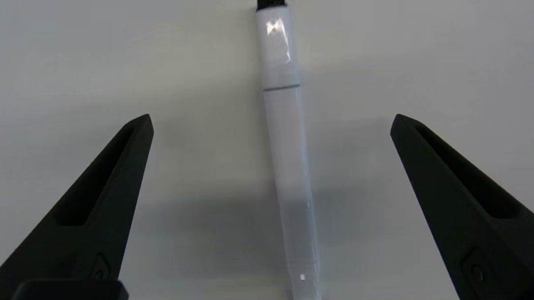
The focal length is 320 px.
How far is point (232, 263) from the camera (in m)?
0.160
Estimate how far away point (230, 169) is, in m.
0.152
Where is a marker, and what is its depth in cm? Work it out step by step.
Pixel: (287, 154)
Endpoints: (271, 152), (306, 148)
Apparent span = √((306 − 271)² + (152 − 148)²) = 35 px
Actual span ≈ 1.7 cm
Distance = focal length × actual span ÷ apparent span = 320 × 1.7 ÷ 35 = 15.5 cm
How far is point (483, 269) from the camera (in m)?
0.074
